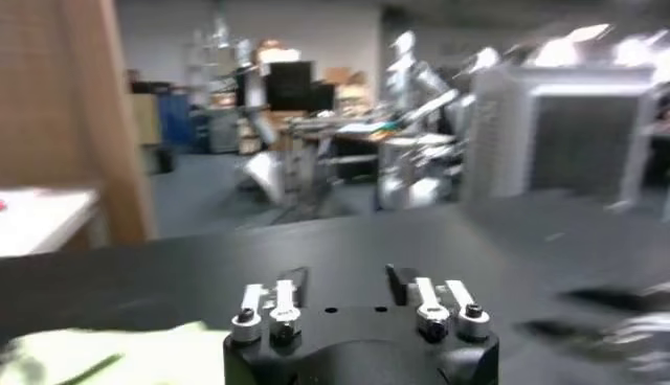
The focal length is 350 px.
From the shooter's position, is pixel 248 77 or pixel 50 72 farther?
pixel 248 77

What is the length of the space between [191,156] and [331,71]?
3.278m

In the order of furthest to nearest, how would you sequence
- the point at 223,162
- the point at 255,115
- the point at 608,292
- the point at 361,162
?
the point at 223,162 → the point at 361,162 → the point at 255,115 → the point at 608,292

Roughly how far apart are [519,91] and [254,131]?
2.955m

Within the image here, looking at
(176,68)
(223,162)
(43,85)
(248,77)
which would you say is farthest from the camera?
(176,68)

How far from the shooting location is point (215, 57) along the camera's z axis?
6986 millimetres

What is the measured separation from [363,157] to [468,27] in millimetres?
5067

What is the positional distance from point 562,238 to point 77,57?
55.94 inches

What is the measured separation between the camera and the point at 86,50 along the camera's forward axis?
0.988m

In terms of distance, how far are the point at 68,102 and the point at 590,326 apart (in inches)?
59.38

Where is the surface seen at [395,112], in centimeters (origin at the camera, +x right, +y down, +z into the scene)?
(51.1, -70.1, 296.4)

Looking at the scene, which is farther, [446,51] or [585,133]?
[446,51]

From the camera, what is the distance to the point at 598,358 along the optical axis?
33.2 cm

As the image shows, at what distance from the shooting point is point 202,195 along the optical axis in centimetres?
371.0

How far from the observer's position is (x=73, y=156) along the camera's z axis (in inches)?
47.84

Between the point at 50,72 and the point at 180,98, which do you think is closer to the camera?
the point at 50,72

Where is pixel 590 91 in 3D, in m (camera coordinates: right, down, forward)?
(0.904, -0.362, 1.206)

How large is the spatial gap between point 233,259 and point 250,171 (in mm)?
2764

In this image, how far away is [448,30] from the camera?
729.6cm

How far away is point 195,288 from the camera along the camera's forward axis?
17.87 inches

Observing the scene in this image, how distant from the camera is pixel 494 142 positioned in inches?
56.27

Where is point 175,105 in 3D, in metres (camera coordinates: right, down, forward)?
(-3.265, -1.804, 6.965)

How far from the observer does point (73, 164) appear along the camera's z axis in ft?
4.005
